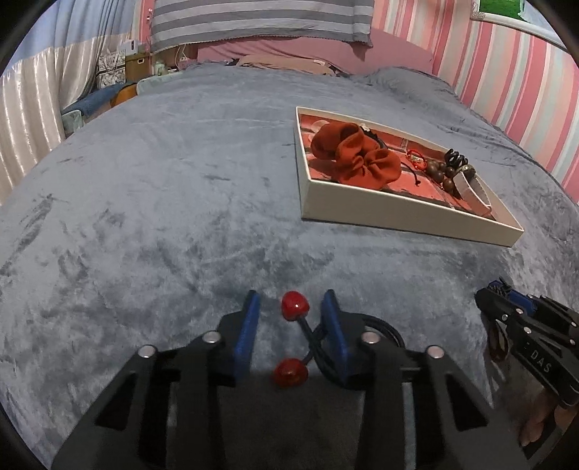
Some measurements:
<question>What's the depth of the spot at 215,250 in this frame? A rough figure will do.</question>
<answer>14 cm, roughly.</answer>
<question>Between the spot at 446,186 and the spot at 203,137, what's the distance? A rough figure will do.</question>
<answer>About 35 cm, straight-line.</answer>
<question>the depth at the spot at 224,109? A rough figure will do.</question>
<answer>Somewhere near 37 cm.</answer>
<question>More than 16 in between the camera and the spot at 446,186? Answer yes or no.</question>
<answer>no</answer>
